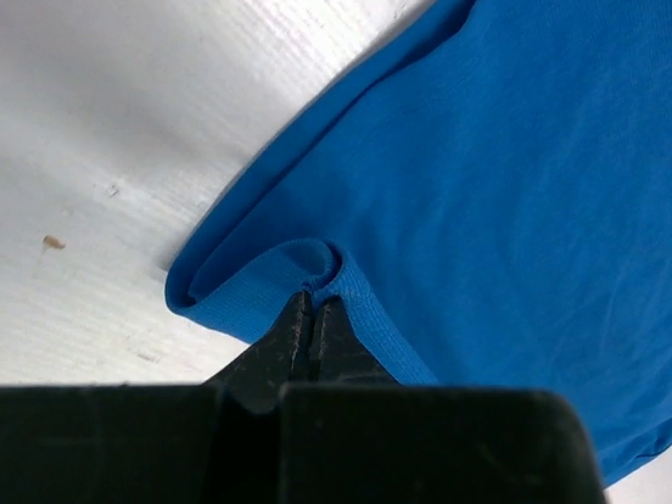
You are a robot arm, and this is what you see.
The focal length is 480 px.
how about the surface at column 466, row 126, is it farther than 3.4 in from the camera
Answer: Yes.
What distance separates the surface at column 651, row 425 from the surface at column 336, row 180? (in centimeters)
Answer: 42.2
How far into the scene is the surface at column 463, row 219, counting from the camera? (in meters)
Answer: 0.224
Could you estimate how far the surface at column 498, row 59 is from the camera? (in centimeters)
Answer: 18.3
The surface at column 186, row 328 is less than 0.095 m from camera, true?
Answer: No.
